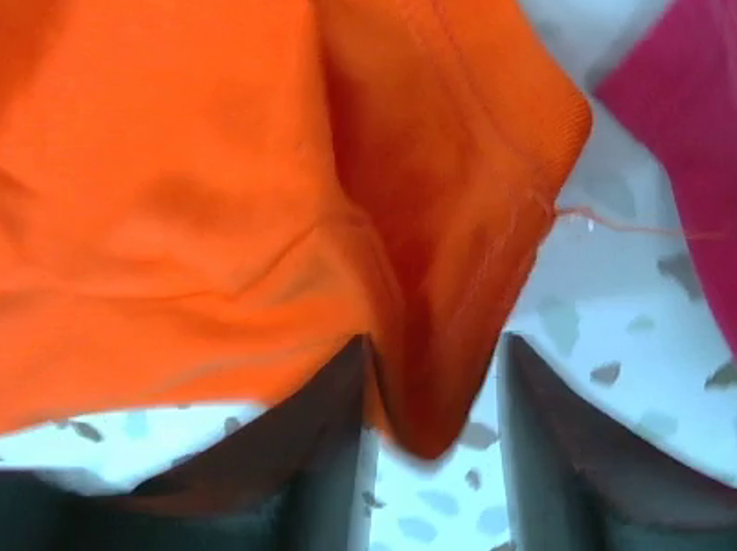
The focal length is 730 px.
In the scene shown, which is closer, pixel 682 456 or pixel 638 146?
pixel 638 146

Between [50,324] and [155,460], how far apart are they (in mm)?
76

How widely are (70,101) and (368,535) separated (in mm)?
192

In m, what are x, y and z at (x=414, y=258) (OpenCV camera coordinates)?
(0.013, -0.005, 0.201)

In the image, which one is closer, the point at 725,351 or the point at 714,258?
the point at 714,258

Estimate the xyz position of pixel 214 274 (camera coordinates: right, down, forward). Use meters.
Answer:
(-0.048, 0.000, 0.235)

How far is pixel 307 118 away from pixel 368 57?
0.03 m

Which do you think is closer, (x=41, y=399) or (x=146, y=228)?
(x=146, y=228)

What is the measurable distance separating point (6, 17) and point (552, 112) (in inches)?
6.72

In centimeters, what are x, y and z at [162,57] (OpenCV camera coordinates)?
(-6.3, -6.7, 22.7)

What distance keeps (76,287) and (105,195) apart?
0.04 metres

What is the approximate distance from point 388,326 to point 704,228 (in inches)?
3.42

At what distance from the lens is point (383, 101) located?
208mm

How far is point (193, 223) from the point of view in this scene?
0.765 ft

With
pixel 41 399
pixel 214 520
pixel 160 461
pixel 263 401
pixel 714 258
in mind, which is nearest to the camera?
pixel 214 520

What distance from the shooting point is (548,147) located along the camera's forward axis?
0.19 meters

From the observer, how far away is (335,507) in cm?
8.6

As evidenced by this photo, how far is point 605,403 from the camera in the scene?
0.770ft

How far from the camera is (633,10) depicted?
18.7 cm

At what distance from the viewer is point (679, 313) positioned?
0.21 m

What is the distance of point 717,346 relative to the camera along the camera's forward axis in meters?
0.21

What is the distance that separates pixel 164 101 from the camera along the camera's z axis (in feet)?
0.76

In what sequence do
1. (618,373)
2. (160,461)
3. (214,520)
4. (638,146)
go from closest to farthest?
(214,520) → (638,146) → (618,373) → (160,461)
